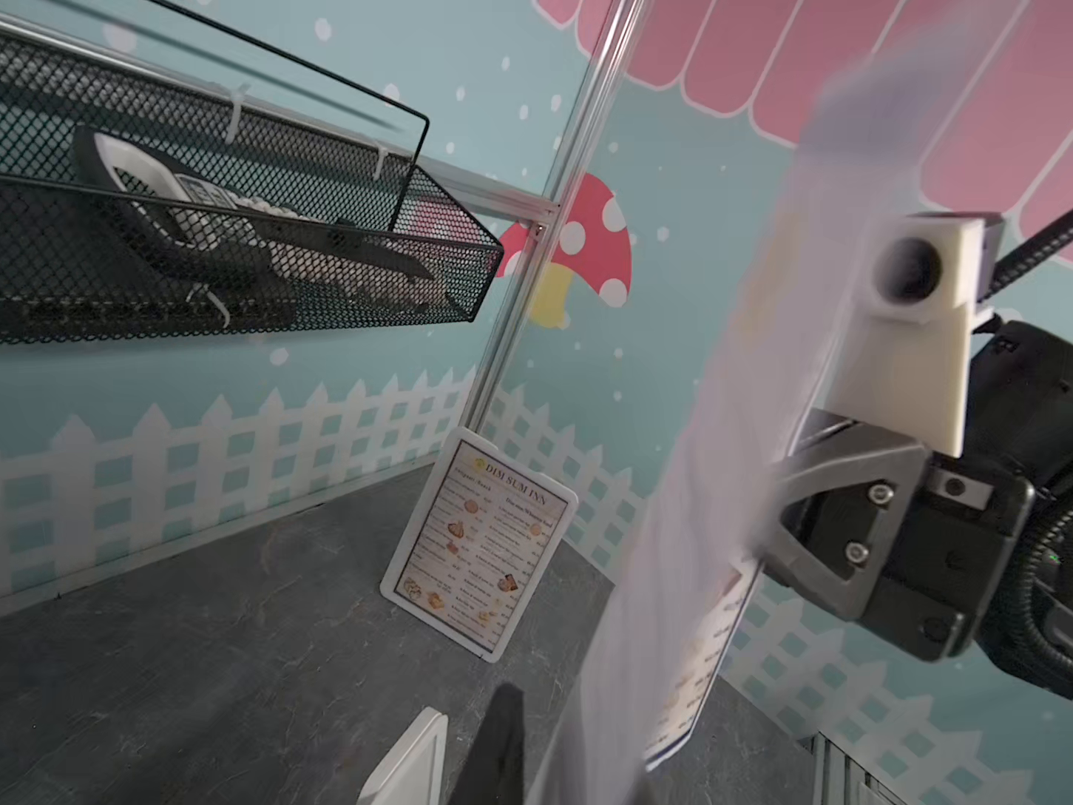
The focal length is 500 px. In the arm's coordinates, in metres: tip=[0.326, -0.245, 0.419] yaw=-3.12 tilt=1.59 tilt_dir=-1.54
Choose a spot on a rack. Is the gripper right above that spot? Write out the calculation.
Rack: at (38, 257)
Where the gripper would land: (546, 712)
Gap right in the image: about -0.231 m
Gap up in the image: about 0.169 m
Image right, in the arm's axes = (cos(yaw), sin(yaw)) = (cos(-3.12), sin(-3.12)) = (-1.000, -0.022)
Image up, in the arm's axes = (-sin(yaw), cos(yaw)) = (0.022, -1.000)
Move = gap right * image right + gap up * image up = -0.231 * (-1.000, -0.022) + 0.169 * (0.022, -1.000) = (0.235, -0.164) m
Target = tip + move = (0.326, -0.245) + (0.235, -0.164) = (0.561, -0.409) m
Distance to move = sqrt(0.235^2 + (-0.164)^2) = 0.287 m
Lined up (within 0.02 m)? 0.287 >= 0.02, so no
